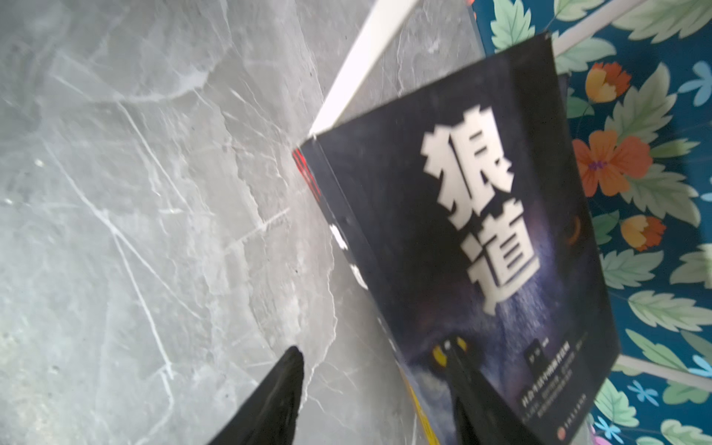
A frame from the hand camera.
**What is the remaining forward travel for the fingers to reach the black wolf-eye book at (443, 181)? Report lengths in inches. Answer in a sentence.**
The approach depth from the fingertips to the black wolf-eye book at (443, 181) is about 2 in.

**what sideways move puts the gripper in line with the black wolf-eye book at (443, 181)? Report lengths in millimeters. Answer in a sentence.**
Seen from the wrist camera, the black wolf-eye book at (443, 181) is offset from the fingertips by 35 mm to the right.

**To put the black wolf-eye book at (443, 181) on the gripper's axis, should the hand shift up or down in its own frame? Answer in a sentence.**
To aim directly at the black wolf-eye book at (443, 181), the end effector must shift, in its own frame, up.

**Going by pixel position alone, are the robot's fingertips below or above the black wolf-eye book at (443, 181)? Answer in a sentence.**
In the photo, the robot's fingertips are below the black wolf-eye book at (443, 181).

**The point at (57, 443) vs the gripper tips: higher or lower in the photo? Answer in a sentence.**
In the photo, the point at (57, 443) appears lower than the gripper tips.

